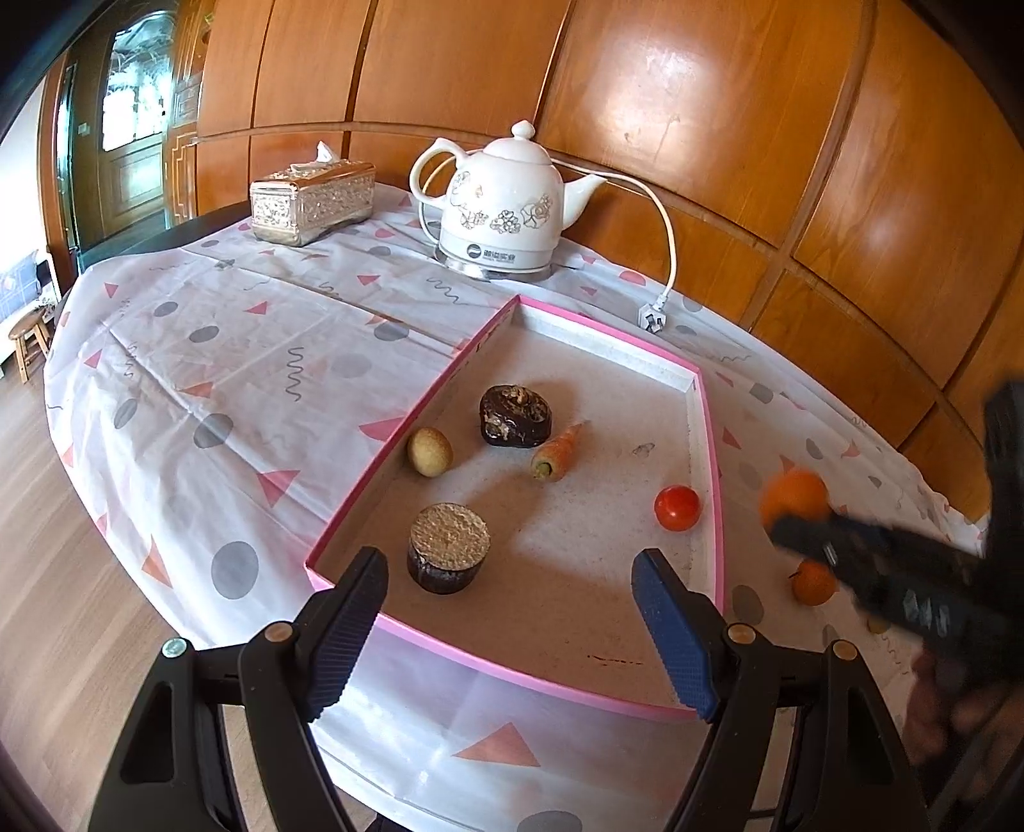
1. Which object is physically narrower, the small yellow fruit at pixel (430, 451) or the silver tissue box at pixel (312, 200)? Answer in JSON.
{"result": "small yellow fruit"}
2. Which way does the carrot need to move relative to the camera to reach the white kettle, farther or closer? Answer in JSON.
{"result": "farther"}
3. Left or right: which way does the white kettle travel to reach the silver tissue box at pixel (312, 200) in this shot? Answer in JSON.
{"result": "left"}
4. With respect to the image's vertical axis, is the silver tissue box at pixel (312, 200) displaced down or up from the carrot? Answer in JSON.
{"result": "up"}
5. Going by the photo, to move the tomato at pixel (676, 507) to where the white kettle is, would you go right or left? Answer in JSON.
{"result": "left"}
6. In the wrist camera image, does the tray at pixel (711, 512) need to be moved right or left to be at the silver tissue box at pixel (312, 200)? Answer in JSON.
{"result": "left"}
7. Which way along the image's horizontal axis does the tray at pixel (711, 512) need to go to meet the small yellow fruit at pixel (430, 451)? Reply with left or right. Answer in JSON.
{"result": "left"}
